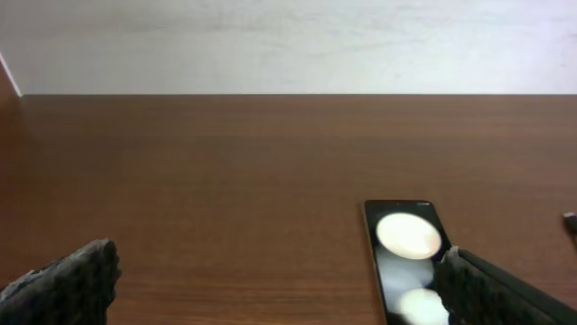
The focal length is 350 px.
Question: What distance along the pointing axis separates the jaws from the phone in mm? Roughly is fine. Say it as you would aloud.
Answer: One hundred eighty-one millimetres.

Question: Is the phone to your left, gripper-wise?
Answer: No.

